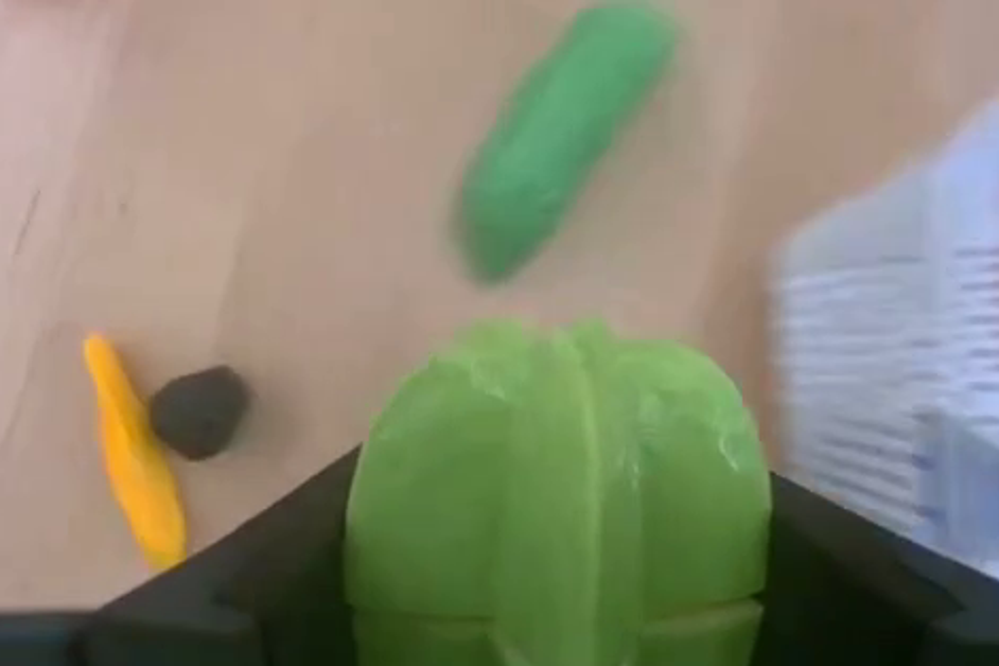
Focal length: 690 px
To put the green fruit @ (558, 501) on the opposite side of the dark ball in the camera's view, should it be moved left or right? left
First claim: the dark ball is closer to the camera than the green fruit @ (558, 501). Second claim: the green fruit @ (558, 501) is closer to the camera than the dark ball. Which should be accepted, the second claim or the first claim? the second claim
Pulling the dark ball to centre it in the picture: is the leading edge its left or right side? right
